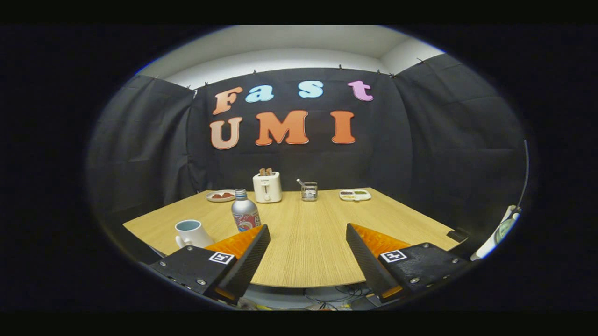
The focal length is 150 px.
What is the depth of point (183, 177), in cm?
89.1
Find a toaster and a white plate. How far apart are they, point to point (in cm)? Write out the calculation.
Toaster: at (267, 187), depth ≈ 72.9 cm
White plate: at (220, 196), depth ≈ 78.2 cm
Offset in the image plane ≈ 31.4 cm
Depth offset = 78.2 − 72.9 = 5.3 cm
Straight-line distance = √(offset in the image plane² + depth offset²) = √(31.4² + 5.3²) = 31.8 cm
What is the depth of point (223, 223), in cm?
48.8
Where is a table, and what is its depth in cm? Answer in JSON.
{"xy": [309, 248], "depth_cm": 37.8}
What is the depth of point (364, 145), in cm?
95.4
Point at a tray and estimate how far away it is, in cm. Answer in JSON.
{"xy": [355, 195], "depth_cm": 77.1}
